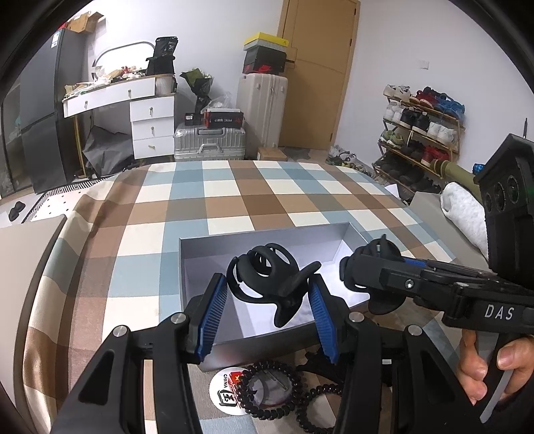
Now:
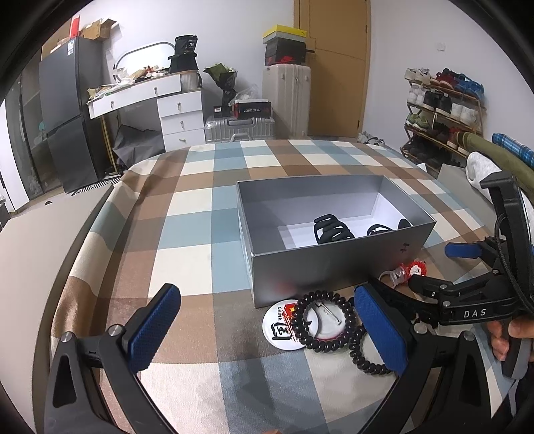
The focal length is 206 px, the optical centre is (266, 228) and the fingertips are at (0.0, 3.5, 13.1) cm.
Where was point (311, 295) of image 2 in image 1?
[256, 366]
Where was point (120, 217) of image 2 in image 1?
[73, 254]
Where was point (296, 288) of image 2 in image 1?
[242, 358]
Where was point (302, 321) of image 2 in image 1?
[247, 392]
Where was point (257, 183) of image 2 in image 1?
[201, 240]
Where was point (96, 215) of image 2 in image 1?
[49, 254]
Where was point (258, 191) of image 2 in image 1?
[203, 245]
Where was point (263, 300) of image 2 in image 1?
[209, 366]
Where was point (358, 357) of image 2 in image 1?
[304, 422]
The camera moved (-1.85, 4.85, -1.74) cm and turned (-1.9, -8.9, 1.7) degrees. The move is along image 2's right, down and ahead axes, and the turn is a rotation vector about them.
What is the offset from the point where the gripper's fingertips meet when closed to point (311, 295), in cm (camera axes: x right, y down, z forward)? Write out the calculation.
In image 1: (256, 366)
Lens distortion: too large to triangulate
Depth by eye ≈ 15.1 cm
Right of the camera ≈ 3.4 cm
Down from the camera ≈ 5.2 cm
Offset = (right, down, depth) - fingertips = (3.4, 5.2, 15.1) - (0.0, 3.5, 13.1) = (3.4, 1.7, 2.0) cm
Is that point where the fingertips would close? no
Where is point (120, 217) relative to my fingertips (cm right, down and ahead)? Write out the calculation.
In image 1: (73, 254)
Lens distortion: too large to triangulate
Depth by eye ≈ 22.7 cm
Right of the camera ≈ -19.8 cm
Down from the camera ≈ -1.5 cm
Offset = (right, down, depth) - fingertips = (-19.8, -1.5, 22.7) - (0.0, 3.5, 13.1) = (-19.8, -5.0, 9.6) cm
Is that point where the fingertips would close? no
